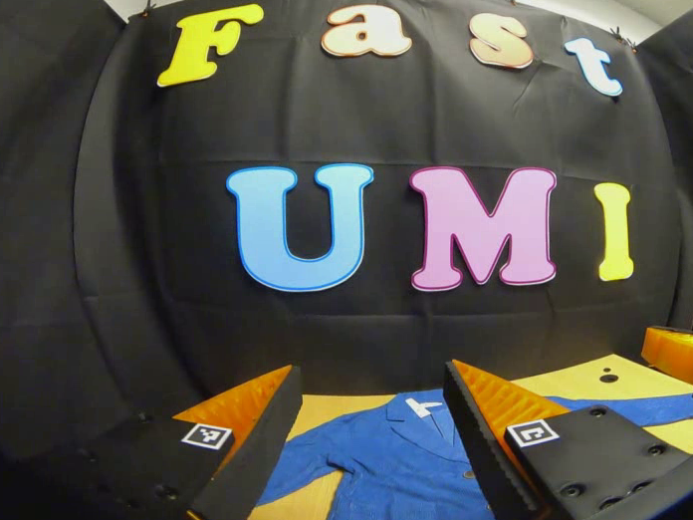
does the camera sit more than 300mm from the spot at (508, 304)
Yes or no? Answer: yes
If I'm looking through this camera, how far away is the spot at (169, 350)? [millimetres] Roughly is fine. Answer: about 763mm
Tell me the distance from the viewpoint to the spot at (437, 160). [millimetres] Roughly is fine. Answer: about 642mm
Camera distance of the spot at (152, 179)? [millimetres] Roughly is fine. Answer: about 674mm
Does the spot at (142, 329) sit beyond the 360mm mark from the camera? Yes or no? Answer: yes
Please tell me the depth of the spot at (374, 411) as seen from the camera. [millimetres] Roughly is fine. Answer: about 655mm
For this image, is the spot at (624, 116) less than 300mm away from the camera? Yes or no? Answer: no
